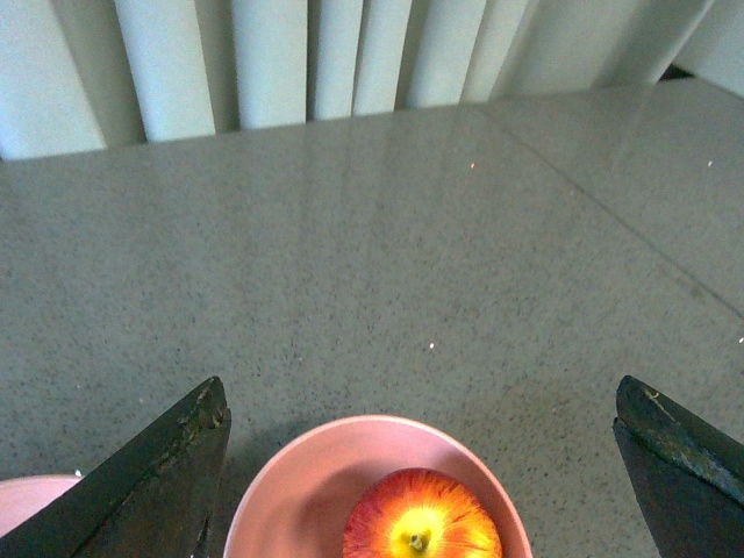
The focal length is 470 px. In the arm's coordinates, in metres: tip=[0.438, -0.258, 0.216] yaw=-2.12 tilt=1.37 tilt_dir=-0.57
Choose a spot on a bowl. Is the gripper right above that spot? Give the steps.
Bowl: pixel (292, 489)
Spot straight below the gripper: below the image
Offset right in the image ≈ -0.024 m
Offset up in the image ≈ 0.041 m
Image right, in the arm's axes = (cos(yaw), sin(yaw)) = (cos(-2.12), sin(-2.12)) = (-0.522, -0.853)
Image up, in the arm's axes = (-sin(yaw), cos(yaw)) = (0.853, -0.522)
Move = offset right × image right + offset up × image up = -0.024 × (-0.522, -0.853) + 0.041 × (0.853, -0.522) = (0.048, -0.001) m
Target = tip + move = (0.438, -0.258) + (0.048, -0.001) = (0.486, -0.259) m
Distance to move = √(0.048² + (-0.001)²) = 0.048 m
Lined up (within 0.02 m)? 0.048 ≥ 0.02, so no
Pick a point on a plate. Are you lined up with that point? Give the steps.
Plate: pixel (29, 494)
Spot straight below the gripper: below the image
Offset right in the image ≈ -0.146 m
Offset up in the image ≈ 0.033 m
Image right, in the arm's axes = (cos(yaw), sin(yaw)) = (cos(-2.12), sin(-2.12)) = (-0.522, -0.853)
Image up, in the arm's axes = (-sin(yaw), cos(yaw)) = (0.853, -0.522)
Move = offset right × image right + offset up × image up = -0.146 × (-0.522, -0.853) + 0.033 × (0.853, -0.522) = (0.104, 0.107) m
Target = tip + move = (0.438, -0.258) + (0.104, 0.107) = (0.542, -0.151) m
Distance to move = √(0.104² + 0.107²) = 0.149 m
Lined up (within 0.02 m)? 0.149 ≥ 0.02, so no
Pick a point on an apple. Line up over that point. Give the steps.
Apple: pixel (421, 527)
Spot straight below the gripper: below the image
Offset right in the image ≈ 0.029 m
Offset up in the image ≈ 0.013 m
Image right, in the arm's axes = (cos(yaw), sin(yaw)) = (cos(-2.12), sin(-2.12)) = (-0.522, -0.853)
Image up, in the arm's axes = (-sin(yaw), cos(yaw)) = (0.853, -0.522)
Move = offset right × image right + offset up × image up = 0.029 × (-0.522, -0.853) + 0.013 × (0.853, -0.522) = (-0.004, -0.032) m
Target = tip + move = (0.438, -0.258) + (-0.004, -0.032) = (0.434, -0.290) m
Distance to move = √((-0.004)² + (-0.032)²) = 0.032 m
Lined up before the move (within 0.02 m)? 0.032 ≥ 0.02, so no
